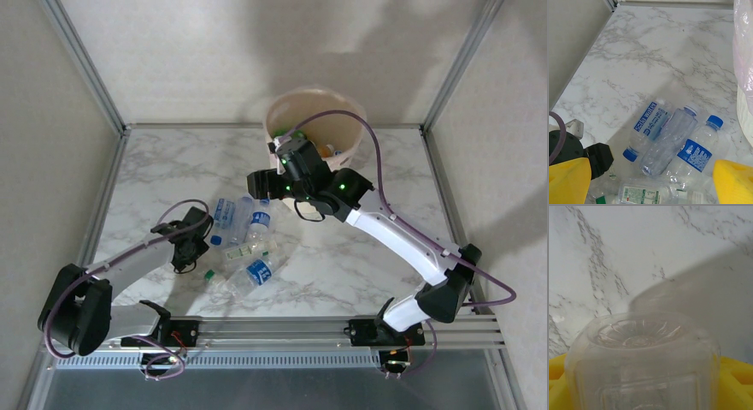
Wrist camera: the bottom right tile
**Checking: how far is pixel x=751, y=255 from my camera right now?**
11.1 centimetres

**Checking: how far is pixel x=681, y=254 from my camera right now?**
10.6 centimetres

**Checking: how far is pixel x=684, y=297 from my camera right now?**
11.1 centimetres

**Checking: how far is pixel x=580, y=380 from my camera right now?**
6.2 centimetres

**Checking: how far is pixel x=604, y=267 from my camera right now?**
10.3 centimetres

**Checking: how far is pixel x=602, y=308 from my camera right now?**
10.7 centimetres

